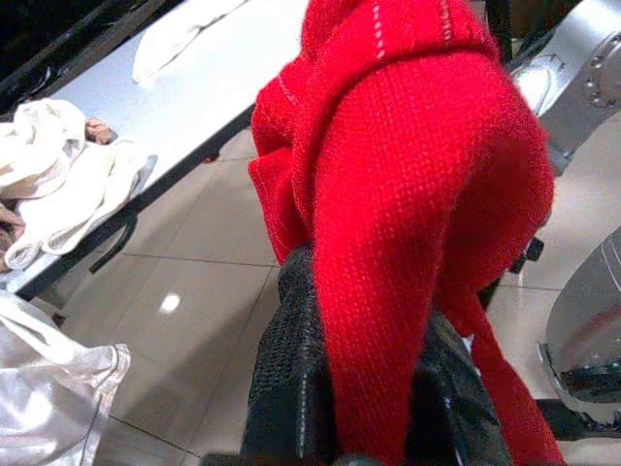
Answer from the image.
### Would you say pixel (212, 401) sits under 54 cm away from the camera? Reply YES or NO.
NO

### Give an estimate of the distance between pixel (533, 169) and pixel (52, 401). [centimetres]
44.5 cm

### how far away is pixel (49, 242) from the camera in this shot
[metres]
0.367 m

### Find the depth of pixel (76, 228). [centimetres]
38.2 cm

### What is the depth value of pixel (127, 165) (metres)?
0.399 m

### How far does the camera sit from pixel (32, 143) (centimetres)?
45.3 cm

